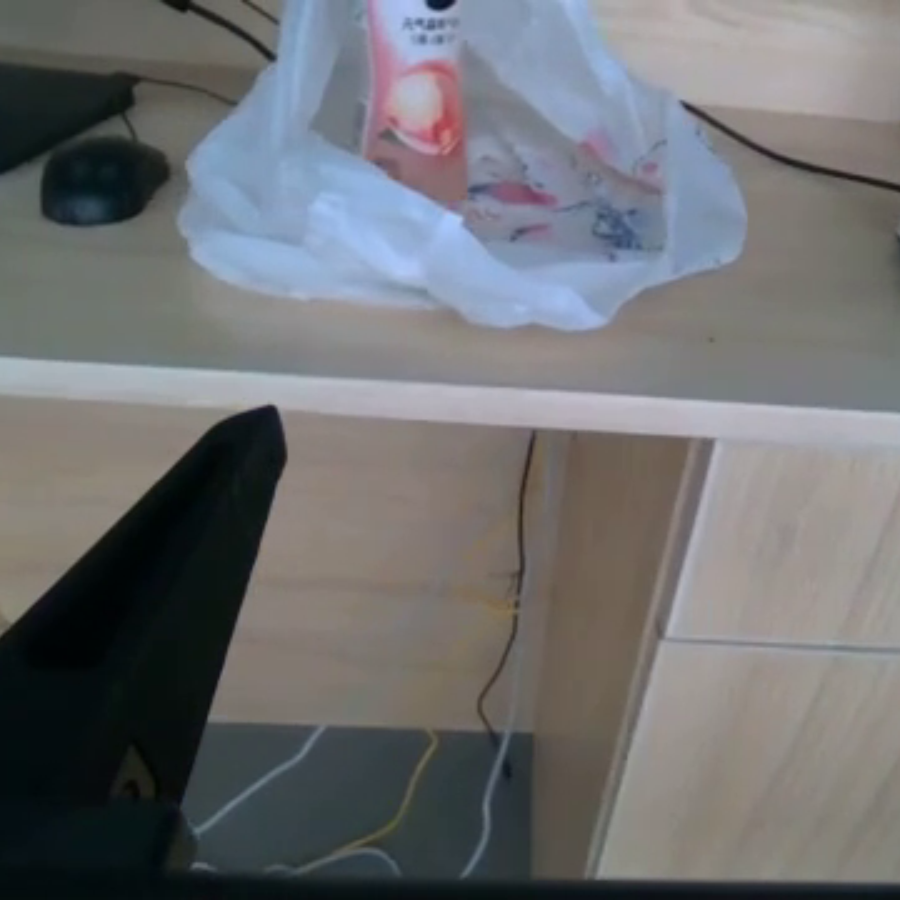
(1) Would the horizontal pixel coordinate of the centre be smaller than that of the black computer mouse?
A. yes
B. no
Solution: B
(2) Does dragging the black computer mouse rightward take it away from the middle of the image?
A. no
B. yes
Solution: A
